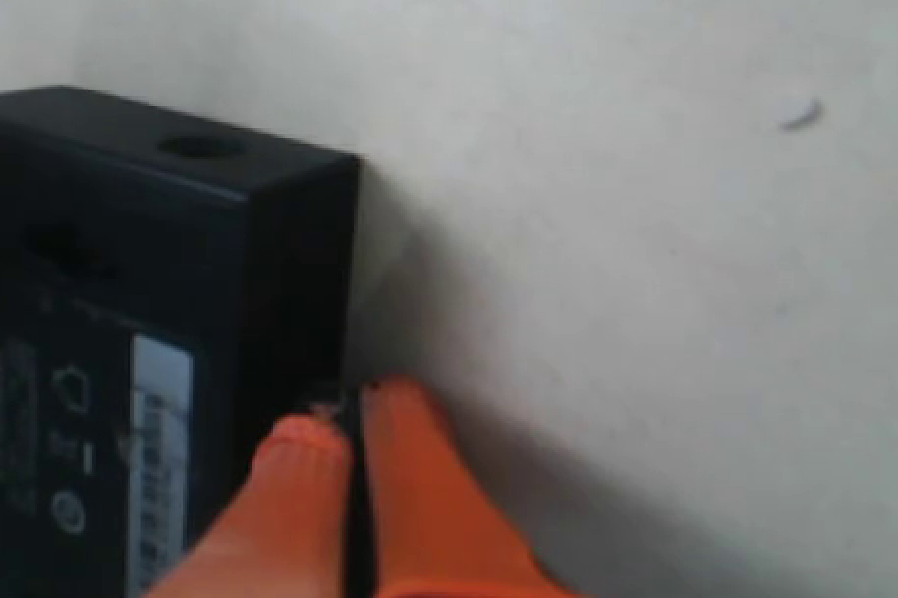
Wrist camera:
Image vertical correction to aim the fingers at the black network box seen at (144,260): up
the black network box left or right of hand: left
